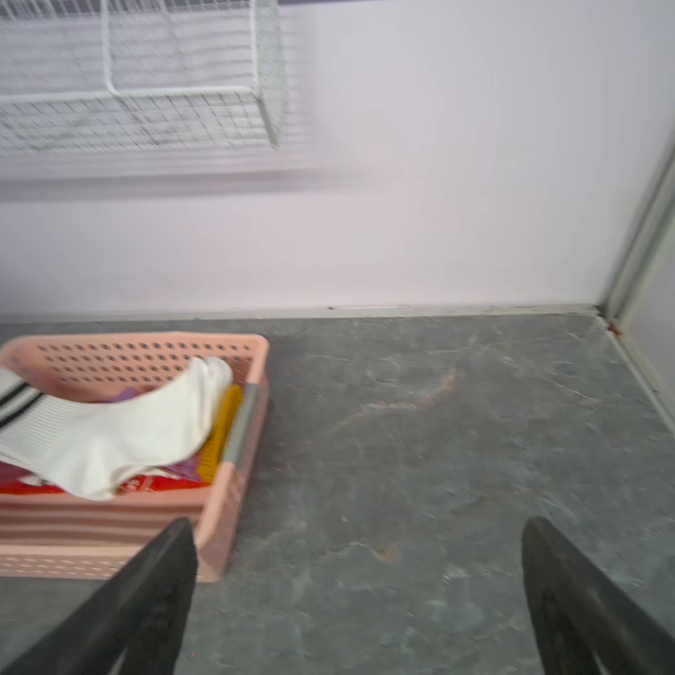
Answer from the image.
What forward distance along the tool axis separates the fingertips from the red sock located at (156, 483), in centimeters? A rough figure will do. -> roughly 21 cm
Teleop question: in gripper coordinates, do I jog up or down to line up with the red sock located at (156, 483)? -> down
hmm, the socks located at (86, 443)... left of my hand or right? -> left
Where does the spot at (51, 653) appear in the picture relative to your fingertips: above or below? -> below
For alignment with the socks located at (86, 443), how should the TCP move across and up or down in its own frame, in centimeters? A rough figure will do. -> 26 cm left; 17 cm down
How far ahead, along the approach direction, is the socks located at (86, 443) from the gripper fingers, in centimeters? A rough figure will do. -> roughly 21 cm
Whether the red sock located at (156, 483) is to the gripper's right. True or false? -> false
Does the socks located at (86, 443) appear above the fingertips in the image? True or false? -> true
